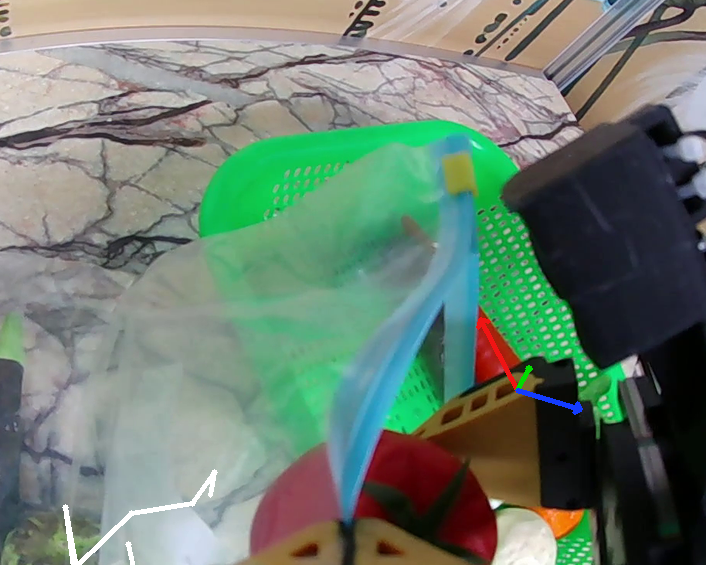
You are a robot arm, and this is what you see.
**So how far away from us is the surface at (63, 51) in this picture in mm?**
Roughly 357 millimetres.

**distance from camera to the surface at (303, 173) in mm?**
Roughly 317 millimetres.

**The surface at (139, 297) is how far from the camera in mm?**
Roughly 311 millimetres.

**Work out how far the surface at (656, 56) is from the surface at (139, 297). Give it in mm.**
Roughly 769 millimetres.

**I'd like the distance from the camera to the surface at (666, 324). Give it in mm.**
Roughly 88 millimetres.

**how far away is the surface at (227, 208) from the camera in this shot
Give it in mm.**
Roughly 266 millimetres.

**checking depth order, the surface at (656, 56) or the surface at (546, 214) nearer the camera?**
The surface at (546, 214).

